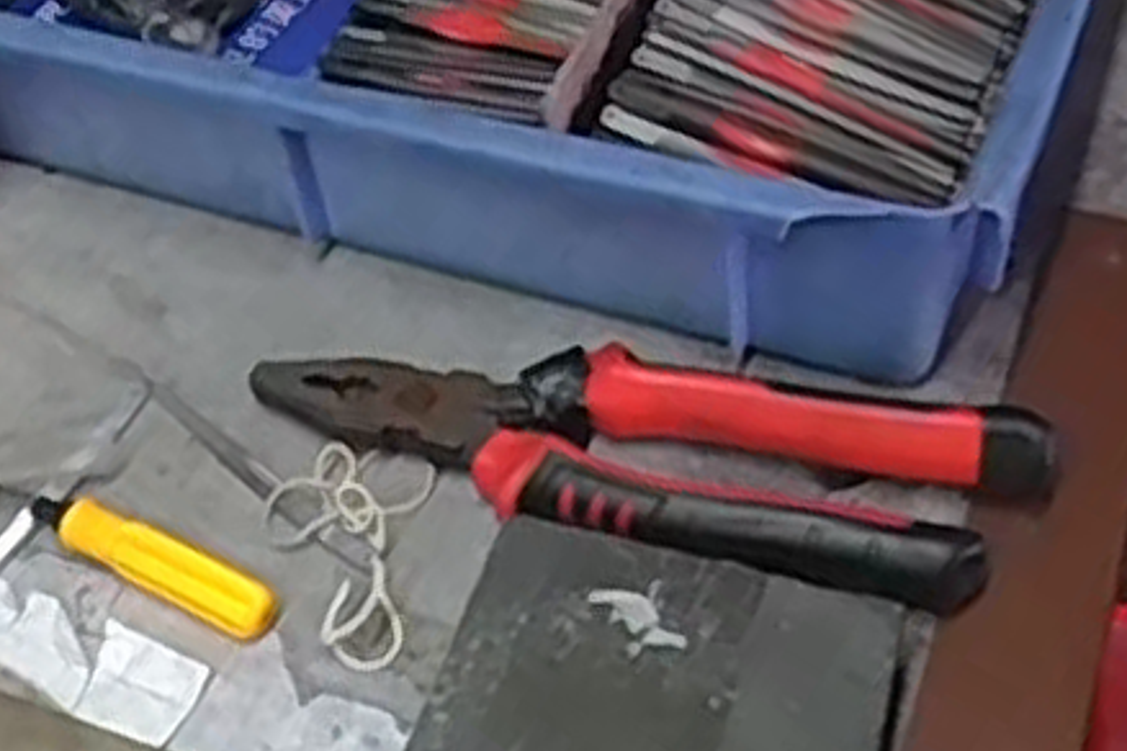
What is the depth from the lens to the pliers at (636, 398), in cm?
45.7
